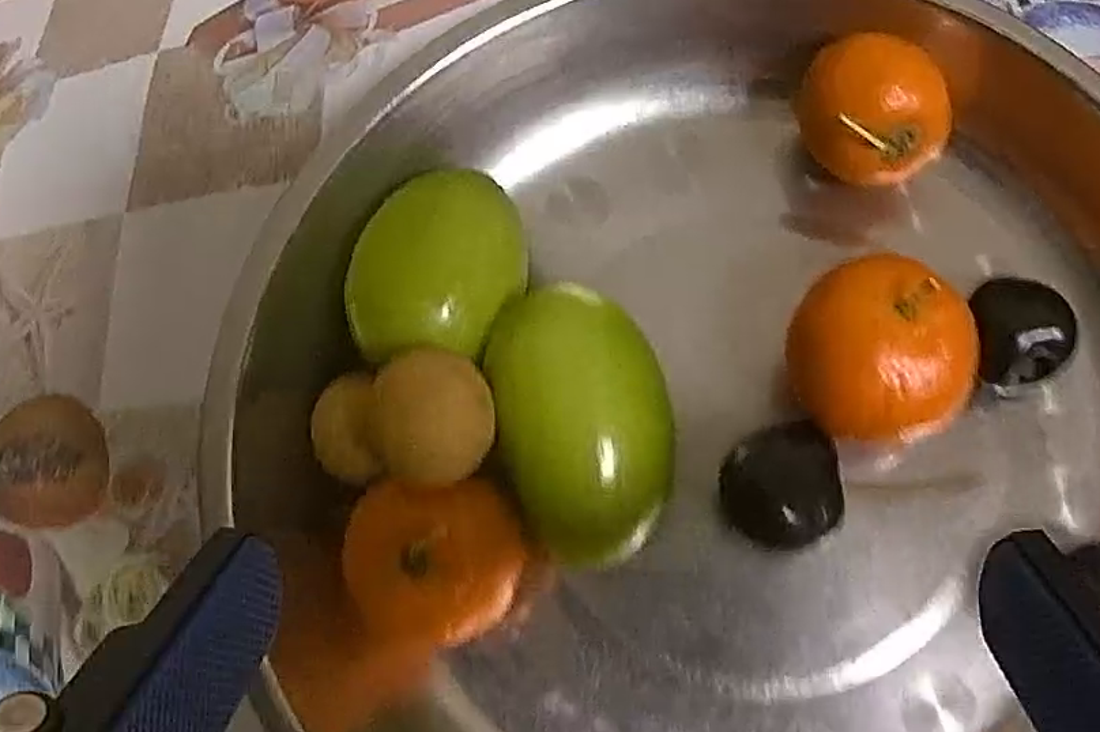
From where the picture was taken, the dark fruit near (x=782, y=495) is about 6.3 inches away.
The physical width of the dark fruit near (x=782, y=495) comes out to 1.0 inches.
